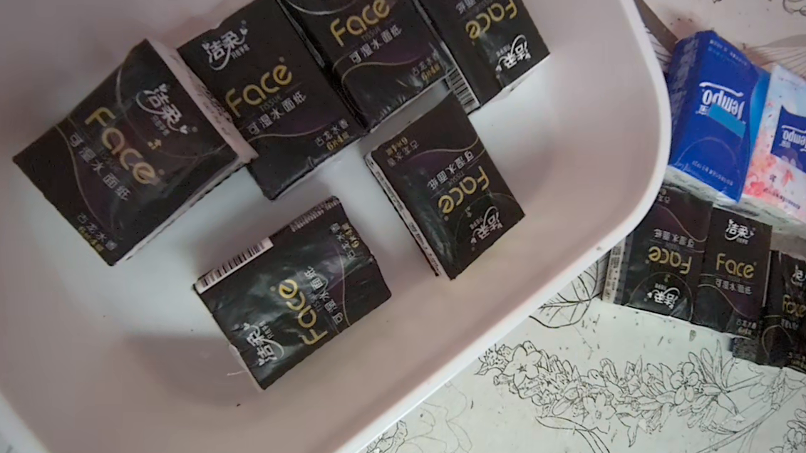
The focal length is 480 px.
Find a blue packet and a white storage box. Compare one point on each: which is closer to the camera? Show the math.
Blue packet: pixel (716, 85), depth ≈ 24.9 cm
White storage box: pixel (89, 352), depth ≈ 17.4 cm
Compare the depths: 17.4 < 24.9
Answer: white storage box
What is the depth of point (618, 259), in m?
0.252
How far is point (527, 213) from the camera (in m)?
0.238
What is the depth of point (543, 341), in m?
0.252
